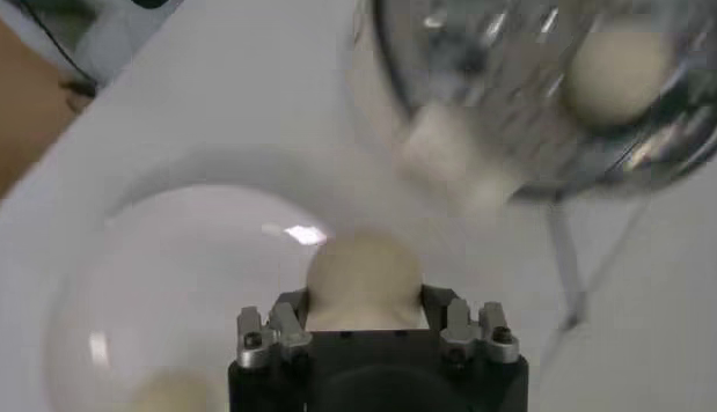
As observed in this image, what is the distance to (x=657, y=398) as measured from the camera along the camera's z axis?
511 mm

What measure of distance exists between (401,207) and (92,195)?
319mm

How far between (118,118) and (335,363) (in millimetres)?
362

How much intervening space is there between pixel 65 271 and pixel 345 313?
0.31 metres

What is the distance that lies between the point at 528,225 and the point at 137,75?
1.543 ft

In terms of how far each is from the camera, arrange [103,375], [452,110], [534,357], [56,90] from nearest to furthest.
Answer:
1. [452,110]
2. [103,375]
3. [534,357]
4. [56,90]

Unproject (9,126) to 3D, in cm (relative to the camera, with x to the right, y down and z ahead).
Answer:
(-90.9, -20.6, 99.8)

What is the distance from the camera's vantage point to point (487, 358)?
150mm

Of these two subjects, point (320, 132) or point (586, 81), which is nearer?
point (586, 81)

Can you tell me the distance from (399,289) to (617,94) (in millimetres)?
236

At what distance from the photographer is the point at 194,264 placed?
0.39 metres

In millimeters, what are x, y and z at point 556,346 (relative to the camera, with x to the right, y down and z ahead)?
(254, 180, 485)

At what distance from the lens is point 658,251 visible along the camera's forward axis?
518 mm

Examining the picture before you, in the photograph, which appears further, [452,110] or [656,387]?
[656,387]

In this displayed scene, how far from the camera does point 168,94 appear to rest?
39.1cm

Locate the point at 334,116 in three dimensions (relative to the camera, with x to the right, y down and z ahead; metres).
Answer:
(-0.027, -0.099, 0.426)

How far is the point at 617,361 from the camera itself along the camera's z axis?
0.50 meters

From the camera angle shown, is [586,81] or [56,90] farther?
[56,90]

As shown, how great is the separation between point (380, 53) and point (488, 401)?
0.812 ft

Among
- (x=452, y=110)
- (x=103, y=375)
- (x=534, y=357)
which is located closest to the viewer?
(x=452, y=110)

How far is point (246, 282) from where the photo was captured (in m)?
0.40

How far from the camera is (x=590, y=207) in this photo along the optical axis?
49.7cm

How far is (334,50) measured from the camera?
1.398ft
